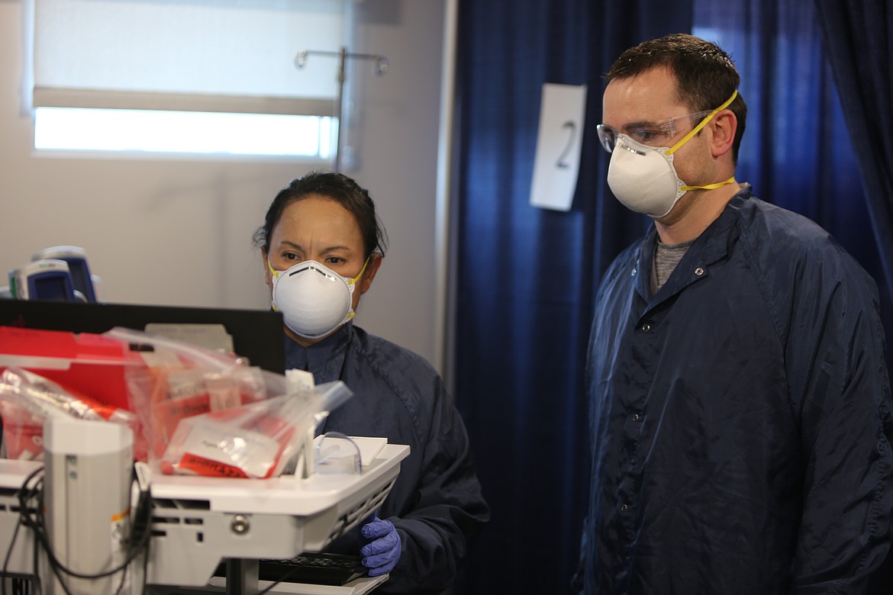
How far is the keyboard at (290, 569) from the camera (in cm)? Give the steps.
Endpoints: (220, 562), (365, 572)
Real span ≈ 19.7 cm
Span in the image = √((365 − 220)² + (572 − 562)²) = 145 px
Focal length ≈ 890 px
Distance = focal length × real span ÷ span in the image = 890 × 19.7 ÷ 145 = 120.9 cm
